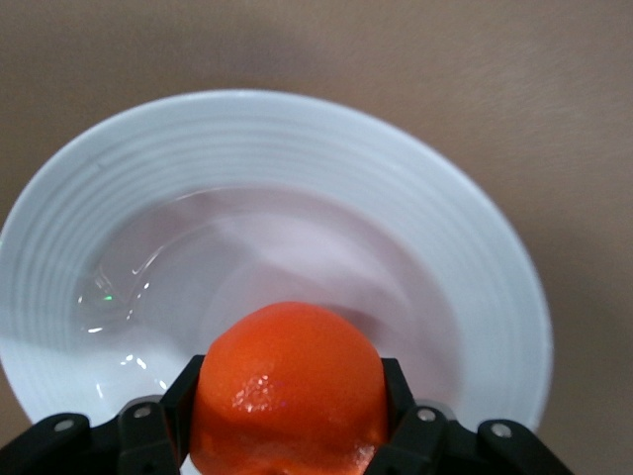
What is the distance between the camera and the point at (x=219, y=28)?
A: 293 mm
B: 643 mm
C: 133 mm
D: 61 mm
C
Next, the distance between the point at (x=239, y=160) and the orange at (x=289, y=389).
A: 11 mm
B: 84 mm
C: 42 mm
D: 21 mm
B
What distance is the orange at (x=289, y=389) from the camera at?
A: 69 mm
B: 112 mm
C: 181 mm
B
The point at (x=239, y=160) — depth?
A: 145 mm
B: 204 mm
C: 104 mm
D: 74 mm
A
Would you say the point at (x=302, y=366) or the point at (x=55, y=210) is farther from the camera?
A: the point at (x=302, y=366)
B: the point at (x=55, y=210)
B
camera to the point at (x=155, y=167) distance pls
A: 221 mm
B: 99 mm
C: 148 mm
C
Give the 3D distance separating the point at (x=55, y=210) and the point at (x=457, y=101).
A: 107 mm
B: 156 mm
B
